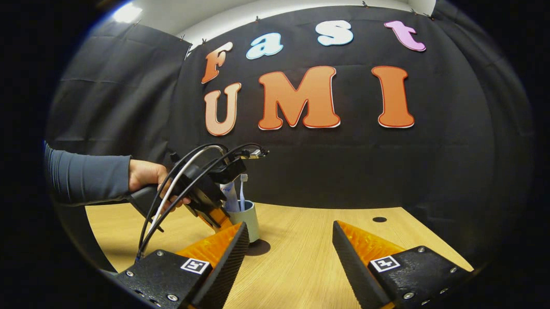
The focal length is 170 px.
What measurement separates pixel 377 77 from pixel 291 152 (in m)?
0.531

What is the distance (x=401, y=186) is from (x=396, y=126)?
0.279 m

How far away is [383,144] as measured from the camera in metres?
0.544

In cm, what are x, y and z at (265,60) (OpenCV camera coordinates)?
(-5.8, -55.1, 73.2)

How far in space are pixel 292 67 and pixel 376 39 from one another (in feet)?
1.489

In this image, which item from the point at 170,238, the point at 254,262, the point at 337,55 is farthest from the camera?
the point at 337,55

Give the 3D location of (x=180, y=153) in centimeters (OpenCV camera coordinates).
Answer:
(-62.9, -0.2, 97.3)

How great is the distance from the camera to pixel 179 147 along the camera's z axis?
973mm

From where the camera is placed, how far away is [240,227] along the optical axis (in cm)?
13.7

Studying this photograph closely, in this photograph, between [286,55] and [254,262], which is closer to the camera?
[254,262]

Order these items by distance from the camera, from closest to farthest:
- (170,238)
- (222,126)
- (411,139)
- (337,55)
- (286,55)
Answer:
(170,238), (411,139), (337,55), (286,55), (222,126)

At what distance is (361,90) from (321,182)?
18.43 inches

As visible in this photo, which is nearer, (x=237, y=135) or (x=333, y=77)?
(x=333, y=77)

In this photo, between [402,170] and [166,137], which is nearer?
[402,170]

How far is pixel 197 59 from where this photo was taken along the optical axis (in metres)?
0.947

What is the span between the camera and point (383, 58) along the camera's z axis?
48.4 cm

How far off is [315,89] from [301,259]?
2.236 feet

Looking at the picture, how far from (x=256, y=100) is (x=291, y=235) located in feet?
2.202

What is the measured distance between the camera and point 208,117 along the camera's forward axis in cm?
91.8

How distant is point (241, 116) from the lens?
81.3 centimetres

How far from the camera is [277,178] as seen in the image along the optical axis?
759 mm

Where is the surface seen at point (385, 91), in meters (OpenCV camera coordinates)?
(0.434, -0.284, 0.507)

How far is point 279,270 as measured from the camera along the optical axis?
0.288 meters
